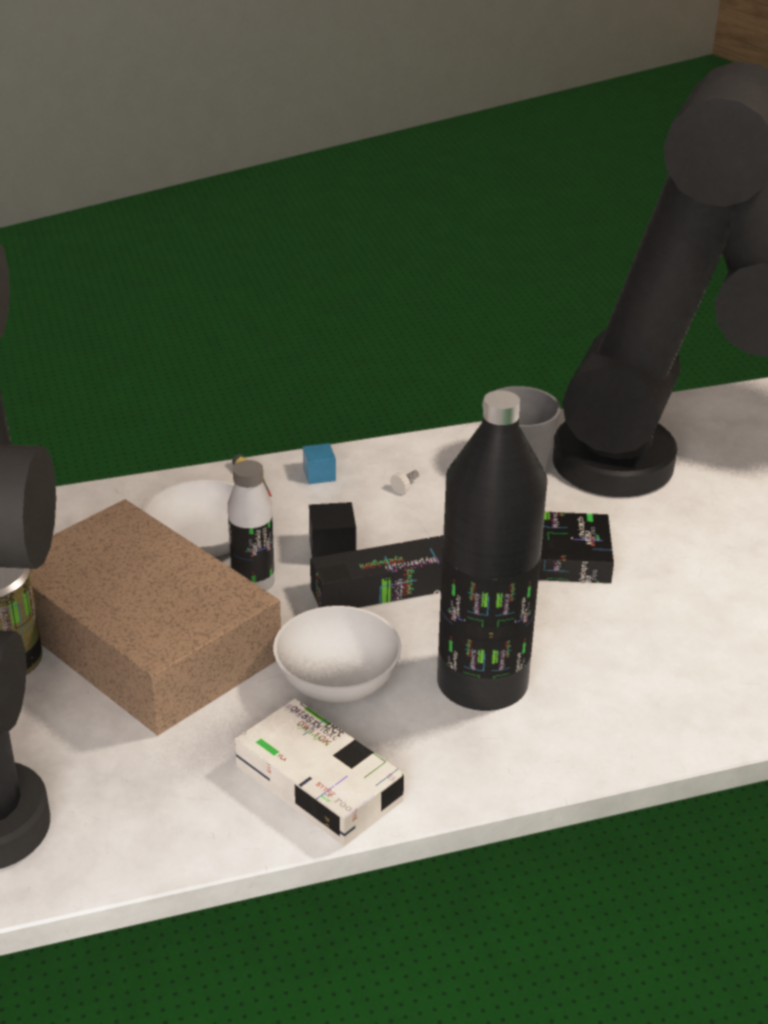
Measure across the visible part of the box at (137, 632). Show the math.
Actual size ≈ 17.0 cm
Edges: (95, 686), (202, 549)
Size in the image = √((202 - 95)² + (686 - 549)²) = 174 px
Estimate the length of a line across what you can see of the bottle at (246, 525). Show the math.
Actual size ≈ 4.4 cm
Edges: (228, 526), (272, 524)
Size in the image = √((272 - 228)² + (526 - 524)²) = 44 px
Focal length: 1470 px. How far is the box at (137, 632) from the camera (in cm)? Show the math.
Distance = focal length · actual size / size in the image = 1470 · 17.0 / 174 = 143.6 cm
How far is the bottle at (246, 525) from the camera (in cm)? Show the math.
Distance = focal length · actual size / size in the image = 1470 · 4.4 / 44 = 147.0 cm
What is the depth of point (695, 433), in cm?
177.6
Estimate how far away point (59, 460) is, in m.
2.872
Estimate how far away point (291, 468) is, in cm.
170.2
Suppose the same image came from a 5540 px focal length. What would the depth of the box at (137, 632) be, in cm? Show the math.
Distance = focal length · actual size / size in the image = 5540 · 17.0 / 174 = 541.3 cm
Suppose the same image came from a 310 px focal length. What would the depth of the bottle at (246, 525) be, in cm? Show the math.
Distance = focal length · actual size / size in the image = 310 · 4.4 / 44 = 31.0 cm
